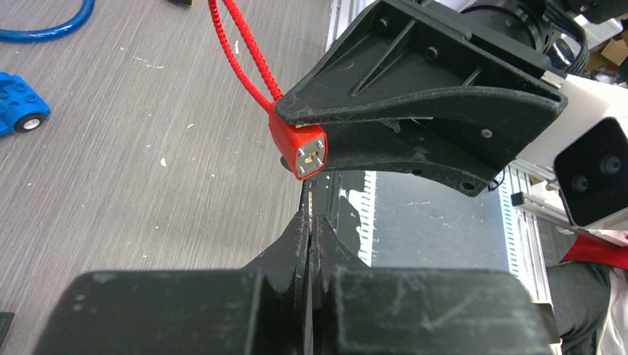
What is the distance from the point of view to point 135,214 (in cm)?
36.9

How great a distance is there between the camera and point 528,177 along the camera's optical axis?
778 mm

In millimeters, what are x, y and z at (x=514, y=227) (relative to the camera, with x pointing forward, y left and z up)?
(687, -433, -106)

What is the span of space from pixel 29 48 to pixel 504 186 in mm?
861

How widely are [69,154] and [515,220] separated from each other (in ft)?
2.62

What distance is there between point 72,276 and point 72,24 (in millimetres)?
310

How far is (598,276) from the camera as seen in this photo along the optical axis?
792 mm

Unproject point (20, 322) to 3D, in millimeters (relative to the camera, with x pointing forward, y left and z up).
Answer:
(295, 272, -134)

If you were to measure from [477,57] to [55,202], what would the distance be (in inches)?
16.02

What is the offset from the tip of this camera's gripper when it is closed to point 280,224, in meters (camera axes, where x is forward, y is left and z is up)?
(0.298, 0.044, -0.046)

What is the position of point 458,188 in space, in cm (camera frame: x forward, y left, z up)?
(19.4, -8.8, -0.6)

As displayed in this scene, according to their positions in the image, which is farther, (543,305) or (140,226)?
(543,305)

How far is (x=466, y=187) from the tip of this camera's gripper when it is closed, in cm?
10.5

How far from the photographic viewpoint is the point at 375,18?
162 mm

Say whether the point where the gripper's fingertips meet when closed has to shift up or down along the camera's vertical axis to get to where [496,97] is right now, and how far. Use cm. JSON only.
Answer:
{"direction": "up", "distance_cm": 5.2}

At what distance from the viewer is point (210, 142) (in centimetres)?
44.1

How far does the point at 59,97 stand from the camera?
0.37 metres

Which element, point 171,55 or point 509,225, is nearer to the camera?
point 171,55

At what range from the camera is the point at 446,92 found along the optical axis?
13.7 cm

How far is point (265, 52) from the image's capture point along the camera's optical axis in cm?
54.1

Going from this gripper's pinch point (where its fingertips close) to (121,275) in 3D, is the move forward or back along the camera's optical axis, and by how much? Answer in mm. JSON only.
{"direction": "back", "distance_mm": 115}

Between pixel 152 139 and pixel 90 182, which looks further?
pixel 152 139

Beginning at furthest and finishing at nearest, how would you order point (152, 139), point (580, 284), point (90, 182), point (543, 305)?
1. point (580, 284)
2. point (543, 305)
3. point (152, 139)
4. point (90, 182)

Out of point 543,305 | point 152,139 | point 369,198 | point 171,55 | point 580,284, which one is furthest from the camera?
point 580,284

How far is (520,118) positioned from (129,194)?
1.272ft

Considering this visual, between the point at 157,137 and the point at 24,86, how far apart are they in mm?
138

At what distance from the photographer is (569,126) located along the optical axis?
0.501 ft
